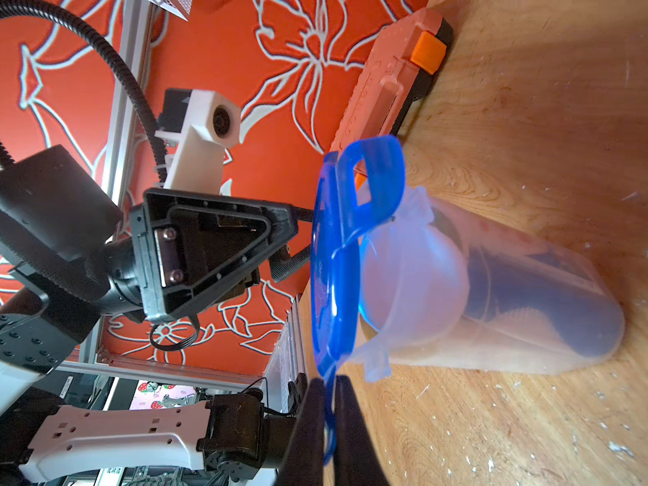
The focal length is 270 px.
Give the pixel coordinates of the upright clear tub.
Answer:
(497, 357)

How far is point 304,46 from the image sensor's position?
49.8 centimetres

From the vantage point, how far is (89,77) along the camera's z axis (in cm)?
46.7

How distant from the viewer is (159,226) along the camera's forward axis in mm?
144

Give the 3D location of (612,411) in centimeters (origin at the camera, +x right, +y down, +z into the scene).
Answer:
(14.5, 7.9, 13.5)

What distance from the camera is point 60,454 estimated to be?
1.035 feet

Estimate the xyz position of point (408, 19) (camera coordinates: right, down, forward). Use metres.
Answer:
(0.118, -0.290, 0.370)

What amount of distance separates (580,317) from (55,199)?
1.040ft

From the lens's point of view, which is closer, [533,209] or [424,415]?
[533,209]

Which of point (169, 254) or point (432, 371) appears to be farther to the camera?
point (432, 371)

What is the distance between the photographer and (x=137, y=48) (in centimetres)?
44.1

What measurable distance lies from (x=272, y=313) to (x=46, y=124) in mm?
555

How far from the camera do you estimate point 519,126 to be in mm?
228

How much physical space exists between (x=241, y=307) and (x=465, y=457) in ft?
1.916

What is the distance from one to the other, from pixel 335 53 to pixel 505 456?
58.1cm

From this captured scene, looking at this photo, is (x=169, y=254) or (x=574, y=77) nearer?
(x=169, y=254)

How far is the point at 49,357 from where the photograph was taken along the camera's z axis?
0.233 metres

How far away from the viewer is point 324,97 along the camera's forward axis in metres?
0.536
